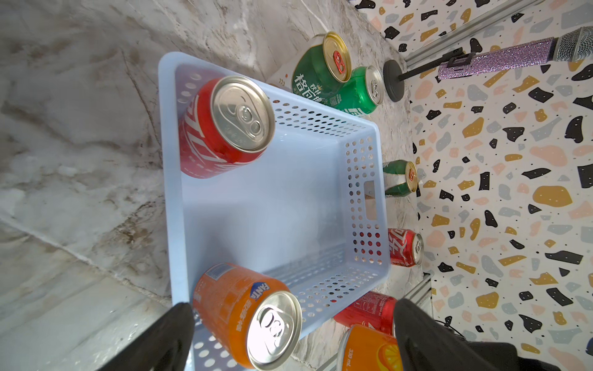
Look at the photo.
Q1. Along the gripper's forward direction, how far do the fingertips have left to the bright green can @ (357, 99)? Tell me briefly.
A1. 26cm more.

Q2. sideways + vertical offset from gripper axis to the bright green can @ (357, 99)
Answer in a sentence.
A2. Go 9cm right and 7cm up.

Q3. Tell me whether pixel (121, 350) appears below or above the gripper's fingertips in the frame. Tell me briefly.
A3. Pixel (121, 350) appears below the gripper's fingertips in the frame.

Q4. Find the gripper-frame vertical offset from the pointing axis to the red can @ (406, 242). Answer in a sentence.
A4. You'd move 15cm down.

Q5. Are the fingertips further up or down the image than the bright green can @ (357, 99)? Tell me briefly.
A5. In the image, the fingertips appear further down.

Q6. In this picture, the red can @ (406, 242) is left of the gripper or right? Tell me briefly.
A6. Right for the red can @ (406, 242).

